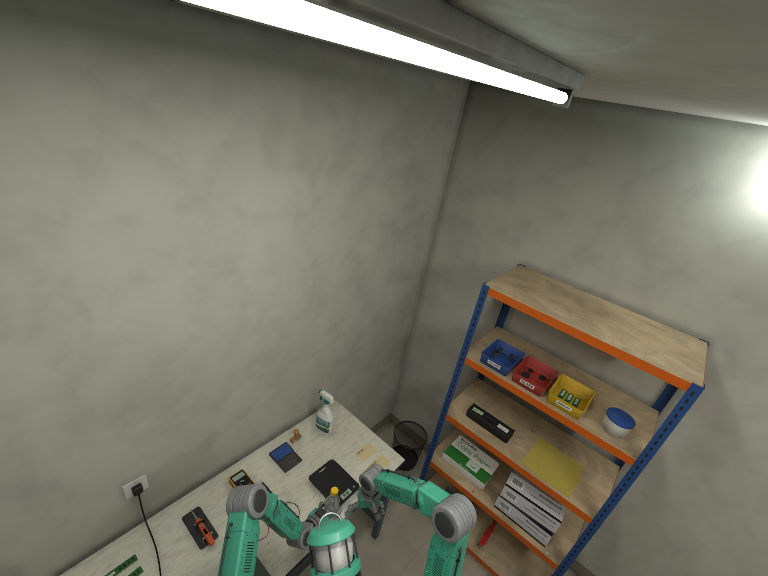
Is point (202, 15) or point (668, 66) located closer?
point (668, 66)

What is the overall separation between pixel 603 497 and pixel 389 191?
1.87 meters

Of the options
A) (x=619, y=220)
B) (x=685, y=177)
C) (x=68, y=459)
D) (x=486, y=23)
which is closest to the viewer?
(x=486, y=23)

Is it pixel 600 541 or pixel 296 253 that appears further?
pixel 600 541

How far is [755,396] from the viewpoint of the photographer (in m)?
1.61

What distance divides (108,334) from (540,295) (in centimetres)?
174.0

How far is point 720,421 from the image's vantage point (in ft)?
5.61

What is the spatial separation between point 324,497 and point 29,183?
1.67 m

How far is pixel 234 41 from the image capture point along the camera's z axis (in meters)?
1.10

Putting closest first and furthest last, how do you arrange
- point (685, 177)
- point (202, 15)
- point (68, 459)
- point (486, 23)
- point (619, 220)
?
point (486, 23)
point (202, 15)
point (68, 459)
point (685, 177)
point (619, 220)

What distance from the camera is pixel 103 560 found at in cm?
146.5

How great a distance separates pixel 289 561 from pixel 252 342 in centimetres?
92.6

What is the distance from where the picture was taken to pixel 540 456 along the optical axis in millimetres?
2021

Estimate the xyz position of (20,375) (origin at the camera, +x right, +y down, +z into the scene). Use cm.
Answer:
(-102.0, 24.6, 105.1)

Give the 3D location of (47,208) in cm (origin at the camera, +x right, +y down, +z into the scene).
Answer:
(-84.5, -20.0, 94.0)

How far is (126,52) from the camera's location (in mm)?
926

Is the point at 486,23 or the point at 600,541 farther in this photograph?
the point at 600,541

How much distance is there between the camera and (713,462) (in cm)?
177.1

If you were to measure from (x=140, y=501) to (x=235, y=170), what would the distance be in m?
1.40

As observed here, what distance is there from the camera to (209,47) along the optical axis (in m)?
1.05

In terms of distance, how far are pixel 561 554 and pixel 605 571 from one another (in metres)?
0.58

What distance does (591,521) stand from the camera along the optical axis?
69.21 inches

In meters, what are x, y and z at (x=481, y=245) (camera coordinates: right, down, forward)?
(0.589, -0.257, 2.263)
